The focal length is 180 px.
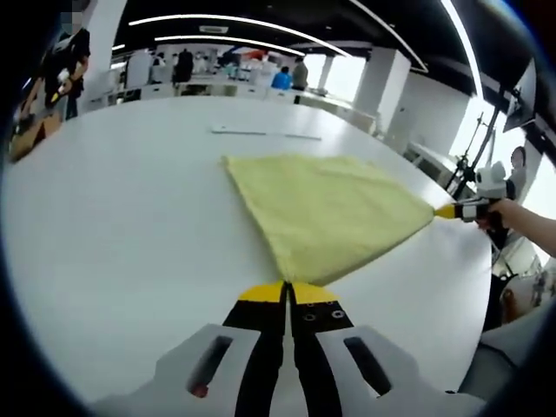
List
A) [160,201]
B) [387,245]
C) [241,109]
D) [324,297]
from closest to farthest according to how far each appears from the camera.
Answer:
[324,297] < [160,201] < [387,245] < [241,109]

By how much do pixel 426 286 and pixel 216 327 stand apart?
22.8cm

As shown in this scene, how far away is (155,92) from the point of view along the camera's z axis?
4.238ft

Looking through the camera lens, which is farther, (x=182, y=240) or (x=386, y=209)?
(x=386, y=209)

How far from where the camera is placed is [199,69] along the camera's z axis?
140.07 inches

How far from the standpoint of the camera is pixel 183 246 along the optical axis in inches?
5.69

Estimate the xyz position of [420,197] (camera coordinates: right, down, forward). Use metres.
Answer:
(0.327, -0.018, 0.361)

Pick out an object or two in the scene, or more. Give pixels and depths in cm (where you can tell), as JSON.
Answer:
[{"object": "yellow garment", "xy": [325, 221], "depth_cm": 19.3}, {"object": "white counter", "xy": [122, 234]}]

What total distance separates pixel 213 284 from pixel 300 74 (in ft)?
15.658

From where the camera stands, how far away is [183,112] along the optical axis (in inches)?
18.82

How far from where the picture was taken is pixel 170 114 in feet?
1.480

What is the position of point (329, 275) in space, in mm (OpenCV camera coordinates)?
(37, 60, 145)

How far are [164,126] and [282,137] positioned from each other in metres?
0.306

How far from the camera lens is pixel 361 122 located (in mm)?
2956

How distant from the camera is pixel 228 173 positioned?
0.823 feet

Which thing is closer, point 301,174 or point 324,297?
point 324,297

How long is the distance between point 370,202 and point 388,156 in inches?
17.11

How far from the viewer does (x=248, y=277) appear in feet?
0.458
